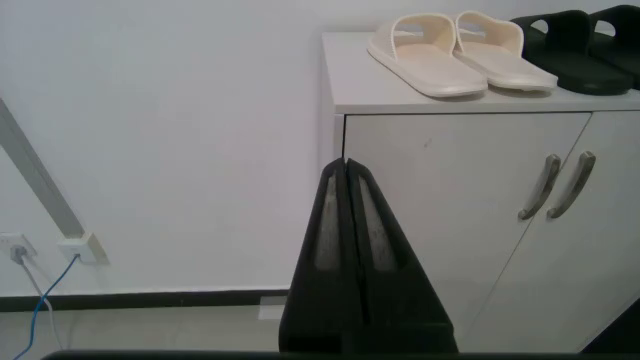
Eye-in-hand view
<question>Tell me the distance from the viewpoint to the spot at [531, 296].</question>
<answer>Its depth is about 0.449 m.</answer>
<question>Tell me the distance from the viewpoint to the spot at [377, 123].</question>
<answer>Its depth is about 0.265 m.</answer>
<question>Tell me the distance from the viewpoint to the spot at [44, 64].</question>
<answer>Its depth is about 0.457 m.</answer>
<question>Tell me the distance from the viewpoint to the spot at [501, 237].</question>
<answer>Its depth is about 0.365 m.</answer>
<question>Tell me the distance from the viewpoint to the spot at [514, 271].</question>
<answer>Its depth is about 0.409 m.</answer>
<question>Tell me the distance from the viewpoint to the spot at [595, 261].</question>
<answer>Its depth is about 0.408 m.</answer>
